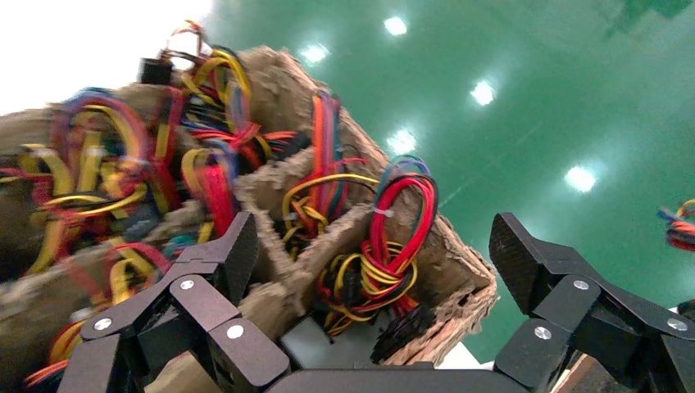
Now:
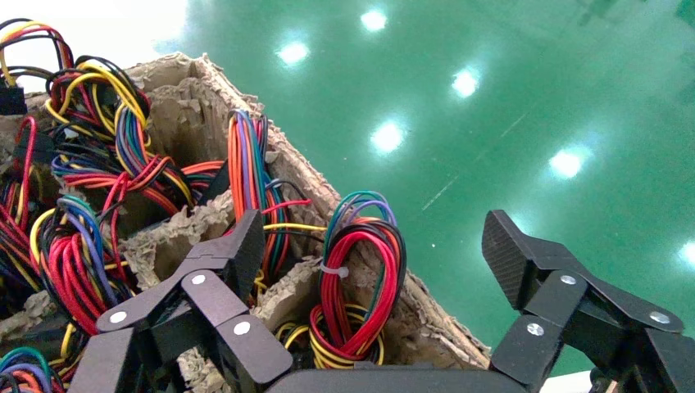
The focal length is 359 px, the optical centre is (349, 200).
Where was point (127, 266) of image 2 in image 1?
[235, 196]
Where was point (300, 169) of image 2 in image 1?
[359, 137]
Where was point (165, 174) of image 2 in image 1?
[256, 137]
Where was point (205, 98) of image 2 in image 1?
[283, 83]
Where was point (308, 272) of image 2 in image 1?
[362, 213]
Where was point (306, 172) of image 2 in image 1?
[363, 140]
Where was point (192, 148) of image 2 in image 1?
[264, 122]
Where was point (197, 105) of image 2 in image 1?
[275, 88]
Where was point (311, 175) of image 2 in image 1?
[368, 142]
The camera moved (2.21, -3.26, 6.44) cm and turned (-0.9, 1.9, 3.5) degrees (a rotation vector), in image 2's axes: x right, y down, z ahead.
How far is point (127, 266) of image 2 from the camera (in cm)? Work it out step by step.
In image 1: (235, 196)
Lens distortion: small
Without the rotation = (235, 196) rotated by (0.9, -1.9, -3.5) degrees = (222, 198)
Disparity in x = 222 - 127 = 95 px
Pixels from centre = 222 - 349 = -127 px
Depth = (focal length · move right - pixels from centre · move ahead) / disparity = (359 · 2.21 - (-127) · 6.44) / 95 = (793.39 - (-817.88)) / 95 = 1611.27 / 95 = 17.0 cm
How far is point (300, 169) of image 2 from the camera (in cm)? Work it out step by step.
In image 1: (359, 137)
Lens distortion: small
Without the rotation = (359, 137) rotated by (0.9, -1.9, -3.5) degrees = (343, 131)
Disparity in x = 343 - 300 = 43 px
Pixels from centre = 343 - 349 = -6 px
Depth = (focal length · move right - pixels from centre · move ahead) / disparity = (359 · 2.21 - (-6) · 6.44) / 43 = (793.39 - (-38.64)) / 43 = 832.03 / 43 = 19.3 cm
